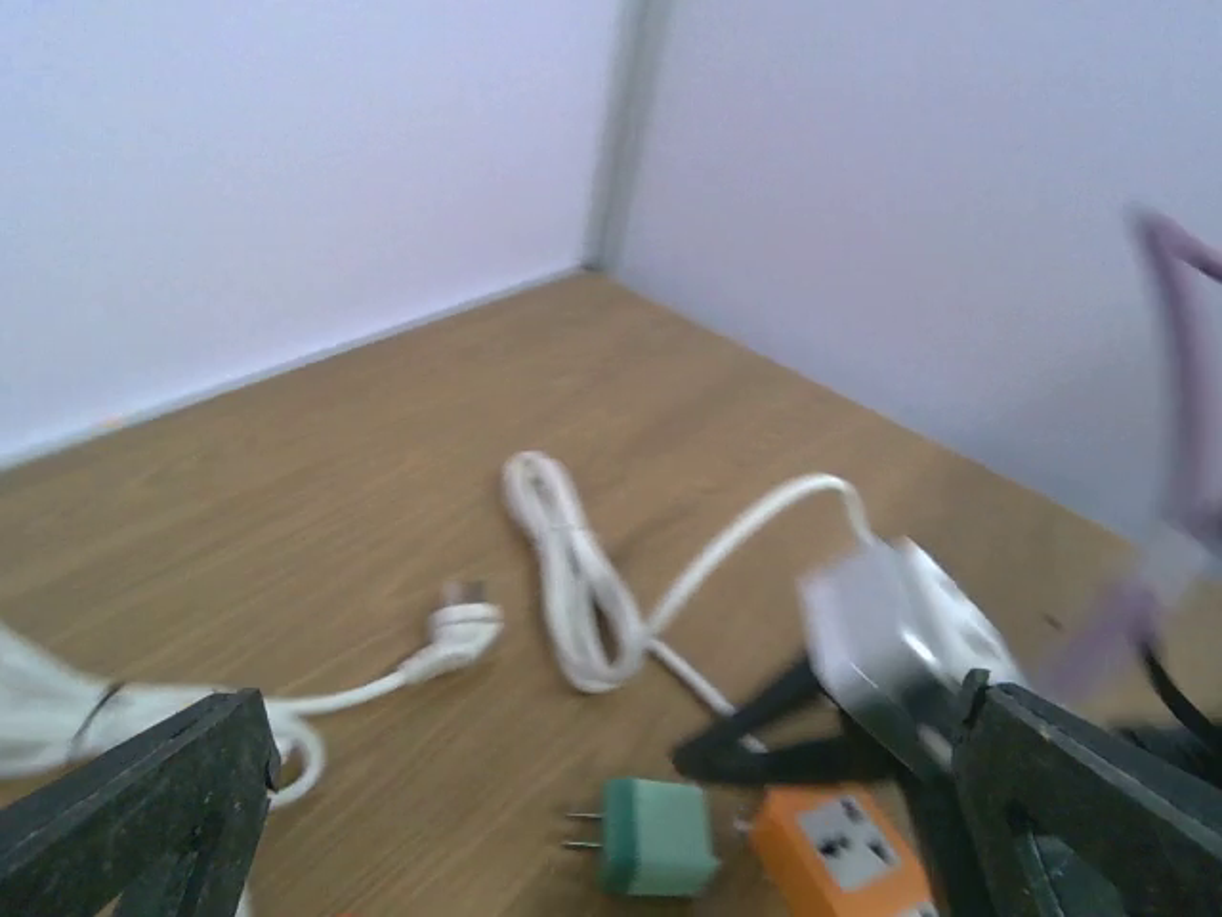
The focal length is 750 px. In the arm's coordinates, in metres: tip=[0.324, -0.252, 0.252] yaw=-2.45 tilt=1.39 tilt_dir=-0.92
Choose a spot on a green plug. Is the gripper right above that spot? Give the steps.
Green plug: at (650, 835)
Where the gripper would land: below the picture
Gap right in the picture ~ 0.056 m
Gap up in the picture ~ 0.103 m
Picture right, in the arm's axes = (cos(yaw), sin(yaw)) = (cos(-2.45), sin(-2.45)) = (-0.770, -0.638)
Picture up, in the arm's axes = (-sin(yaw), cos(yaw)) = (0.638, -0.770)
Move = gap right * picture right + gap up * picture up = 0.056 * (-0.770, -0.638) + 0.103 * (0.638, -0.770) = (0.023, -0.115) m
Goal = tip + move = (0.324, -0.252) + (0.023, -0.115) = (0.347, -0.367) m
Distance to move = sqrt(0.023**2 + (-0.115)**2) = 0.117 m
Lined up (within 0.02 m)? 0.117 >= 0.02, so no
